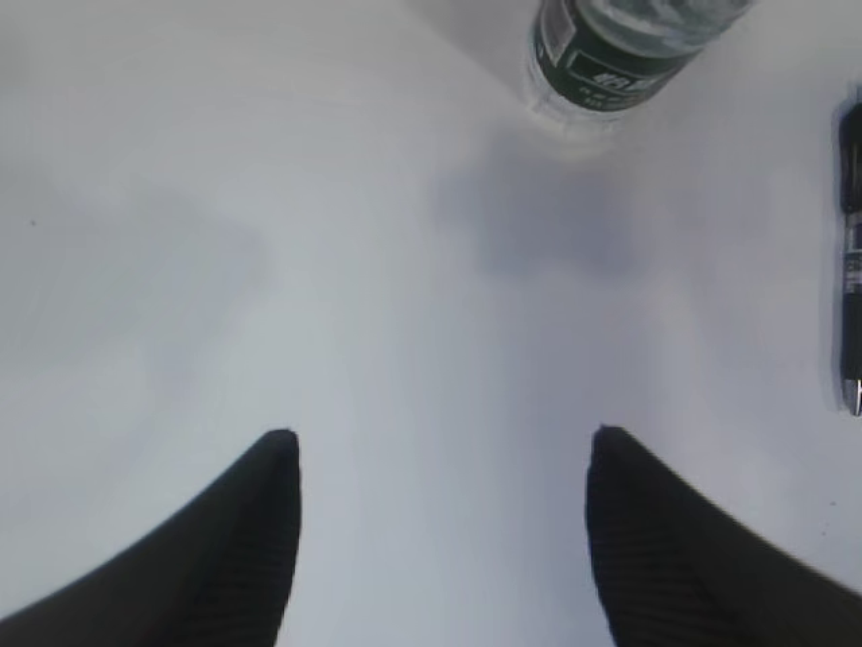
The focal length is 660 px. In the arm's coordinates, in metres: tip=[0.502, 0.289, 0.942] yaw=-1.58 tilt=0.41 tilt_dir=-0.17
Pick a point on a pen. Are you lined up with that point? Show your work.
Pen: pixel (851, 124)
Going straight down, the gripper lands at: (413, 390)
Offset right in the picture ≈ 0.186 m
Offset up in the picture ≈ 0.113 m
Picture right, in the arm's axes = (cos(yaw), sin(yaw)) = (cos(-1.58), sin(-1.58)) = (-0.009, -1.000)
Picture up, in the arm's axes = (-sin(yaw), cos(yaw)) = (1.000, -0.009)
Move = offset right × picture right + offset up × picture up = 0.186 × (-0.009, -1.000) + 0.113 × (1.000, -0.009) = (0.111, -0.187) m
Target = tip + move = (0.502, 0.289) + (0.111, -0.187) = (0.613, 0.102) m
Length of the move = √(0.111² + (-0.187)²) = 0.217 m
Lined up (within 0.02 m)? 0.217 ≥ 0.02, so no
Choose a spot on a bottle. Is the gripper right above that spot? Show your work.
Bottle: pixel (602, 54)
Going straight down, the gripper lands at: (413, 390)
Offset right in the picture ≈ 0.057 m
Offset up in the picture ≈ 0.114 m
Picture right, in the arm's axes = (cos(yaw), sin(yaw)) = (cos(-1.58), sin(-1.58)) = (-0.009, -1.000)
Picture up, in the arm's axes = (-sin(yaw), cos(yaw)) = (1.000, -0.009)
Move = offset right × picture right + offset up × picture up = 0.057 × (-0.009, -1.000) + 0.114 × (1.000, -0.009) = (0.113, -0.058) m
Target = tip + move = (0.502, 0.289) + (0.113, -0.058) = (0.615, 0.231) m
Length of the move = √(0.113² + (-0.058)²) = 0.127 m
Lined up (within 0.02 m)? 0.127 ≥ 0.02, so no
